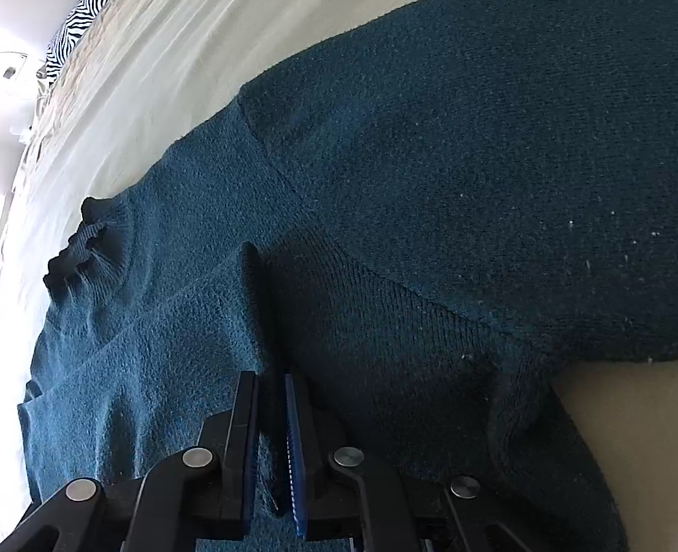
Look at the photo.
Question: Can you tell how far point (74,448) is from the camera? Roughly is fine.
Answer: The camera is separated from point (74,448) by 8 inches.

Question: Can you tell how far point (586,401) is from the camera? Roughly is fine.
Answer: The camera is separated from point (586,401) by 3 inches.

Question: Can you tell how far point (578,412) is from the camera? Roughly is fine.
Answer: The camera is separated from point (578,412) by 3 inches.

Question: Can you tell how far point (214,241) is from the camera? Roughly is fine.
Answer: The camera is separated from point (214,241) by 6 inches.

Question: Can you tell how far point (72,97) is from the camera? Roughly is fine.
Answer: The camera is separated from point (72,97) by 24 inches.

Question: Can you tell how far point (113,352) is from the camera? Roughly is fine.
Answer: The camera is separated from point (113,352) by 7 inches.

